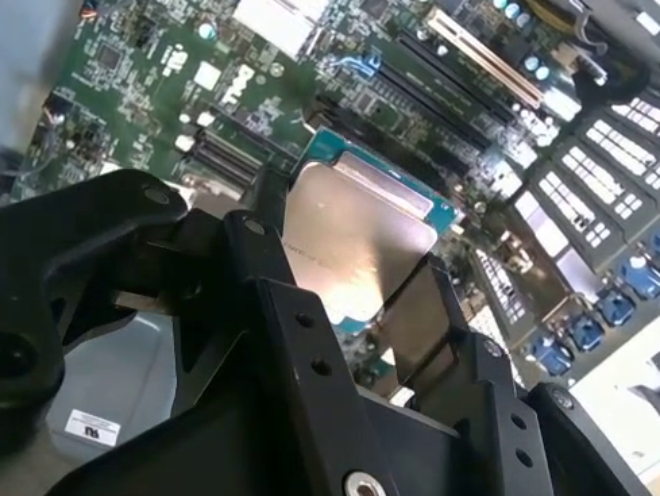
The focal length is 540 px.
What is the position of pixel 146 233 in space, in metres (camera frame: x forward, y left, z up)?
(0.100, 0.034, 0.003)

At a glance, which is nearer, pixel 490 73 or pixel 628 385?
pixel 490 73

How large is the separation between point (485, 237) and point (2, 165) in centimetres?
33.8

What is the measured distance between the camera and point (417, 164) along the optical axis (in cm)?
35.4

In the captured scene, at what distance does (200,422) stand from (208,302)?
0.039 m

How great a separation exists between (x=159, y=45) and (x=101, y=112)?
0.059 meters

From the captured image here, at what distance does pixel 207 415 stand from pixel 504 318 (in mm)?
272

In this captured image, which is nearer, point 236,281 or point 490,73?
point 236,281

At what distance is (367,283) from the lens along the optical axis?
0.517ft

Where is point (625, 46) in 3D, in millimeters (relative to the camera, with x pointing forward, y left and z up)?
(263, -146, 100)

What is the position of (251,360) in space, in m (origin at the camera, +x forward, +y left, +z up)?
(0.084, 0.012, -0.018)

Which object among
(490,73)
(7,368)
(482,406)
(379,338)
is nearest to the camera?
(7,368)

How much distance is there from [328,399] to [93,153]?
31.9 centimetres

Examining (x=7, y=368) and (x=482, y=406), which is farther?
(x=482, y=406)

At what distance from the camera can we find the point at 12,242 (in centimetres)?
7.7

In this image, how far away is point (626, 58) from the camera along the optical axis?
272 millimetres

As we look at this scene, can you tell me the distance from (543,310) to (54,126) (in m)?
0.316

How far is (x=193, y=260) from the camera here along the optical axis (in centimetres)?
11.0

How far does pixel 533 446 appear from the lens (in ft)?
0.285

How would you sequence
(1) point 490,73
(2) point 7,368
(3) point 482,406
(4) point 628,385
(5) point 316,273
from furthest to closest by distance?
(4) point 628,385
(1) point 490,73
(5) point 316,273
(3) point 482,406
(2) point 7,368

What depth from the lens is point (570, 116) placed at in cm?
33.9

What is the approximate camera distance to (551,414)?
10.8 centimetres

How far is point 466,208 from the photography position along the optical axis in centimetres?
37.4
